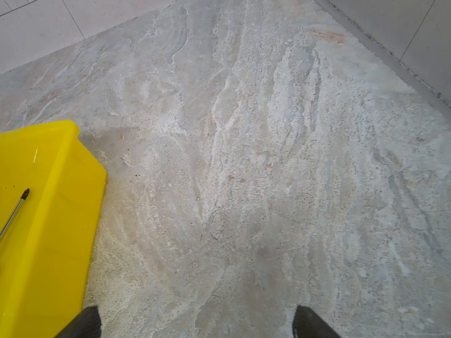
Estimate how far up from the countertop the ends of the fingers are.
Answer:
I'd estimate 105 millimetres.
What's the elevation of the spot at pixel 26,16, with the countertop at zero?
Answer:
It's 59 millimetres up.
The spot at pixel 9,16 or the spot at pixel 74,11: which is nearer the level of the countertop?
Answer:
The spot at pixel 74,11 is lower.
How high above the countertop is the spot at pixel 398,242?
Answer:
Its height is 0 millimetres.
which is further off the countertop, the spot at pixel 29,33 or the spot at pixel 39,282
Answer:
The spot at pixel 39,282 is higher.
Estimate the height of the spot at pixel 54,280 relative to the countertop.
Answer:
Its height is 49 millimetres.
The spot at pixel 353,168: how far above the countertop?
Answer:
It's 0 millimetres up.
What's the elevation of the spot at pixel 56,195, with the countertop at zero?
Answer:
Its height is 70 millimetres.
